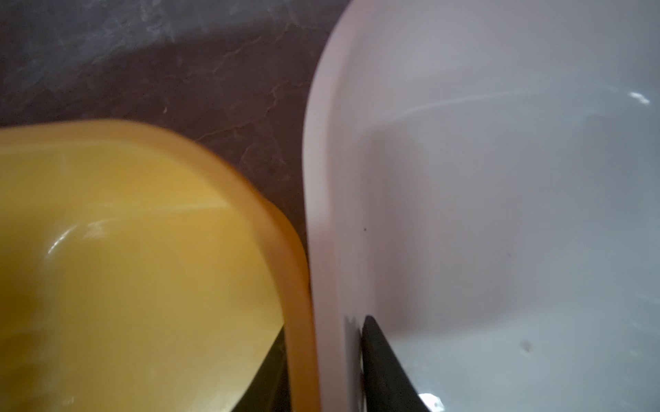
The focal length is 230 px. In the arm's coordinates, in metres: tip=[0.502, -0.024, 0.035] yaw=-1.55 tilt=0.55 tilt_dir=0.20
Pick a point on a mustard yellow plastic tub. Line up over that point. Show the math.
Mustard yellow plastic tub: at (154, 275)
Where the gripper would land: (327, 313)
Gap right in the picture ~ -0.085 m
Gap up in the picture ~ 0.017 m
Picture right, in the arm's axes = (cos(yaw), sin(yaw)) = (cos(-1.55), sin(-1.55)) = (0.021, -1.000)
Picture up, in the arm's axes = (-sin(yaw), cos(yaw)) = (1.000, 0.021)
Move = gap right * picture right + gap up * picture up = -0.085 * (0.021, -1.000) + 0.017 * (1.000, 0.021) = (0.015, 0.085) m
New position = tip + move = (0.502, -0.024) + (0.015, 0.085) = (0.517, 0.061) m
Distance to move = sqrt(0.015**2 + 0.085**2) = 0.086 m
Already lined up (within 0.02 m)? 0.086 >= 0.02, so no
